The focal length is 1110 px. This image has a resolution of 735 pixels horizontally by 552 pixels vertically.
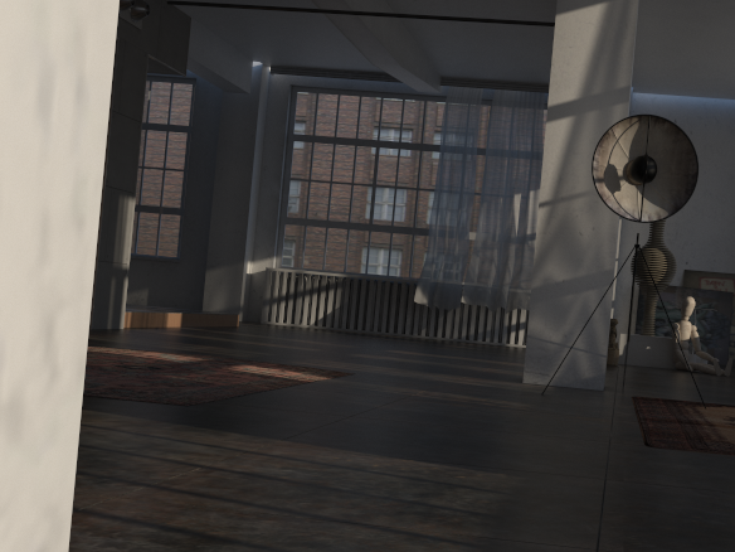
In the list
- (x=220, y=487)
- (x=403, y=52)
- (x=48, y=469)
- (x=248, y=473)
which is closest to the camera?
(x=48, y=469)

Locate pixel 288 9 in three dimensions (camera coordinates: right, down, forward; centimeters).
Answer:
(-77, -267, 1149)

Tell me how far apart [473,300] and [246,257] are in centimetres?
377

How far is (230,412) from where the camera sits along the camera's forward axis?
4.58m

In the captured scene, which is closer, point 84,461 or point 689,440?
point 84,461

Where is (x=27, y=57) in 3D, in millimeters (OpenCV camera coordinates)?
(-102, -66, 356)

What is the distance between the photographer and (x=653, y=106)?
54.3 ft

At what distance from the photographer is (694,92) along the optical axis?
52.5 feet

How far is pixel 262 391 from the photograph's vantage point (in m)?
5.64

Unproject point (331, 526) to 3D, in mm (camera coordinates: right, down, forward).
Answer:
(-77, 547, 2457)

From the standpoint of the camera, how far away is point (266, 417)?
4491 millimetres

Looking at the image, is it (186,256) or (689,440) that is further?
(186,256)

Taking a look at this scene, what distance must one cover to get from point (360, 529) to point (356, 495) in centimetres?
42

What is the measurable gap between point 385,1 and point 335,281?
5.30 metres

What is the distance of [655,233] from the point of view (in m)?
13.4

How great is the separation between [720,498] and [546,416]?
2266 mm

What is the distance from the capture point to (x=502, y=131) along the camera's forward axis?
1684 cm

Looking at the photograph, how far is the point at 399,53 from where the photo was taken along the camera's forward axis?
14.1m

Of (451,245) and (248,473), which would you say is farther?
(451,245)

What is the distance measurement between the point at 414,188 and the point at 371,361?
8325 mm

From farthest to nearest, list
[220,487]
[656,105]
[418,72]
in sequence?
[656,105] → [418,72] → [220,487]

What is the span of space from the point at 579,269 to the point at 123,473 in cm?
546

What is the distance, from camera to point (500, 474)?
3401 millimetres
